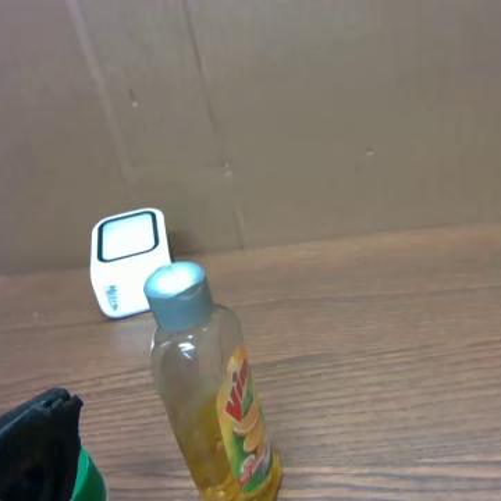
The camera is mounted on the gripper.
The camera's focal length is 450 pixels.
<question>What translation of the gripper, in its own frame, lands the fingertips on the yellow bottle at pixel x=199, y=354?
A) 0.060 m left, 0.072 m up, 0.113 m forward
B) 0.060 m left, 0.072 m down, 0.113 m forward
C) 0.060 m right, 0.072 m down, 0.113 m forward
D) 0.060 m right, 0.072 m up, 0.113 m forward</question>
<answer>B</answer>
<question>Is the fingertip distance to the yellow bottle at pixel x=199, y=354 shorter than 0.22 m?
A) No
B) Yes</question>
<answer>B</answer>
